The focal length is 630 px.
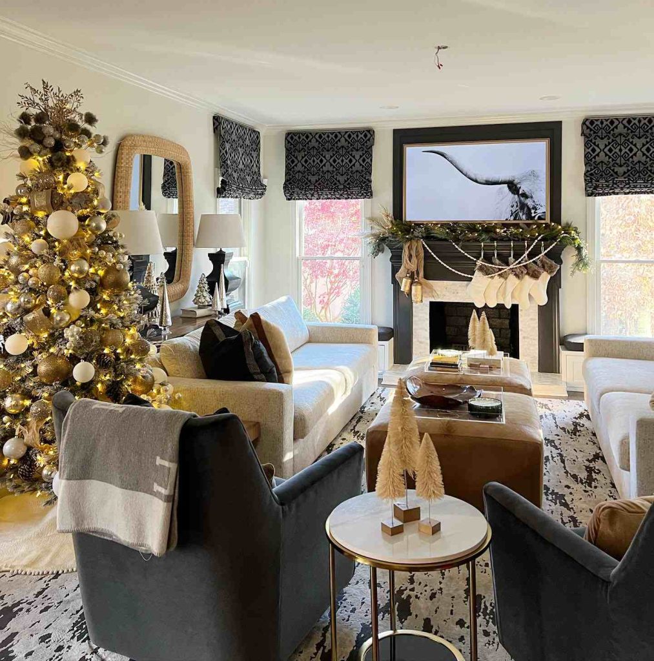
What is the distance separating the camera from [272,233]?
6793 mm

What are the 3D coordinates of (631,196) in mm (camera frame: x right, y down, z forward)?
(2820, -1242, 5832)

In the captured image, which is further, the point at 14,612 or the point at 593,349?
the point at 593,349

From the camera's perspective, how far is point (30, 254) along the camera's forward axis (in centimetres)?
302

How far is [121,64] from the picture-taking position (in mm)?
4082

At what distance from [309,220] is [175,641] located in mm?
5384

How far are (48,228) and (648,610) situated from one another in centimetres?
278

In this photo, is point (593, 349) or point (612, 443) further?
point (593, 349)

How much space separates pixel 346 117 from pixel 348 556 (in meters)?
5.06

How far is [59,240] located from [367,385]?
2914mm

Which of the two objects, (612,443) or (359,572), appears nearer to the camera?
(359,572)

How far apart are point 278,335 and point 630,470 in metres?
2.03

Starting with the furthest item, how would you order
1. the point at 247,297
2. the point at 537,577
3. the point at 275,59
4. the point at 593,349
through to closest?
1. the point at 247,297
2. the point at 593,349
3. the point at 275,59
4. the point at 537,577

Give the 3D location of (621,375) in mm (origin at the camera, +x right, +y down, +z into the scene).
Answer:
(1927, 294, 4117)

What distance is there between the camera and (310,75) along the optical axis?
14.4ft

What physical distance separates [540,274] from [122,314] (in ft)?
13.2

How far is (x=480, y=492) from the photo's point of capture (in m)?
3.00

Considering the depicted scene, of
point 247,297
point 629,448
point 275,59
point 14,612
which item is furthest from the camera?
point 247,297

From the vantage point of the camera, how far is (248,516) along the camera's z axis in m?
1.67

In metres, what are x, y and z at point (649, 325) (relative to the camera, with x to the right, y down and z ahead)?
(3.03, -0.05, 5.91)

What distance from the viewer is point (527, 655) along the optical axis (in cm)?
176

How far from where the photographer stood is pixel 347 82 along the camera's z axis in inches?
181

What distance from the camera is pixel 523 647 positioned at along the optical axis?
1.77 metres
